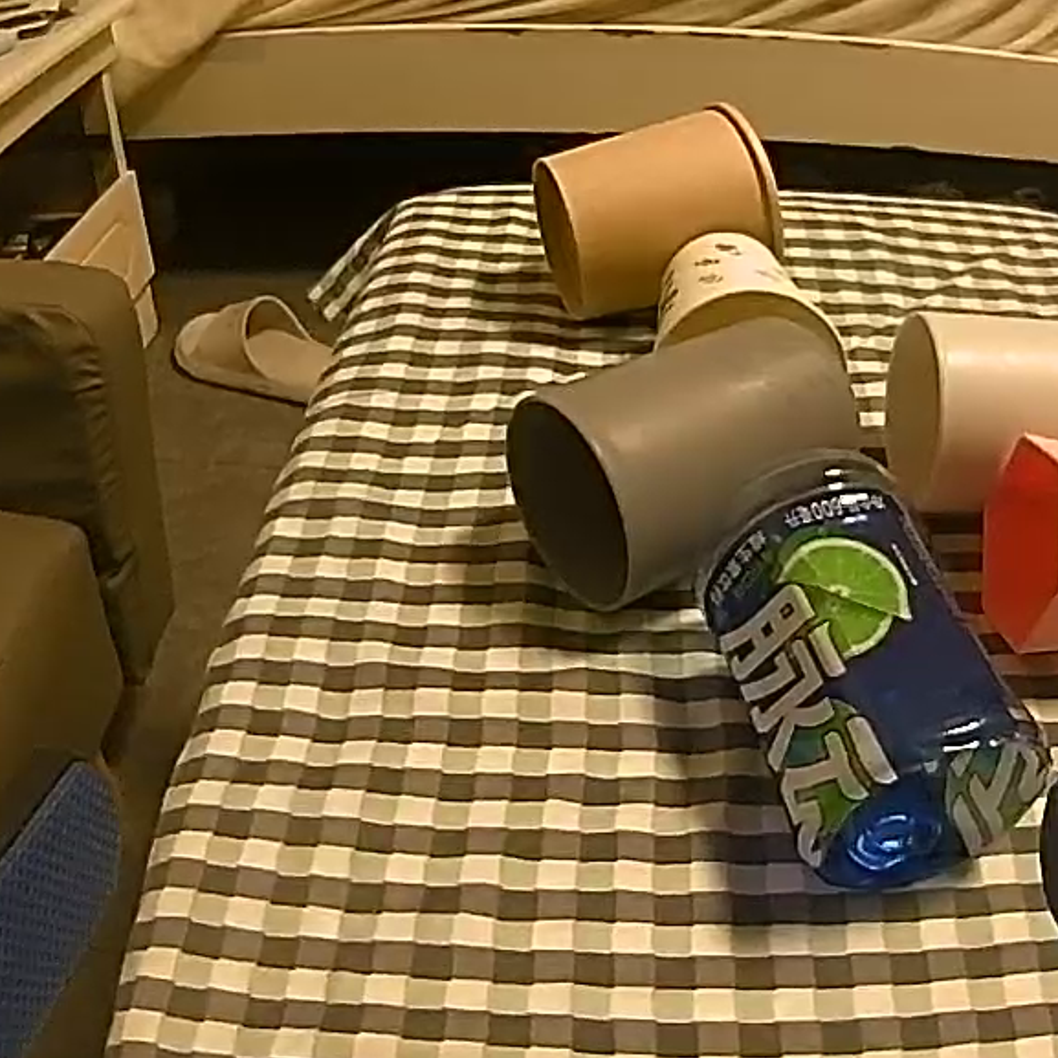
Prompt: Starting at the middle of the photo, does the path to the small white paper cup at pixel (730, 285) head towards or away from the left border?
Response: away from

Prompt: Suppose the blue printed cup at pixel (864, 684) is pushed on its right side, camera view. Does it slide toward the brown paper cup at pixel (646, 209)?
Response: yes

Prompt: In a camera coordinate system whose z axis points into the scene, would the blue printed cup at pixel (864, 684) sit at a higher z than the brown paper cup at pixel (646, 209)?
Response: no

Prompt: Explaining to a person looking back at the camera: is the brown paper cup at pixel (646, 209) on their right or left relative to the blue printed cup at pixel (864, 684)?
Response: right

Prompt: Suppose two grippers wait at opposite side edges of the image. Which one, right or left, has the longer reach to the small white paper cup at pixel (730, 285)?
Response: left

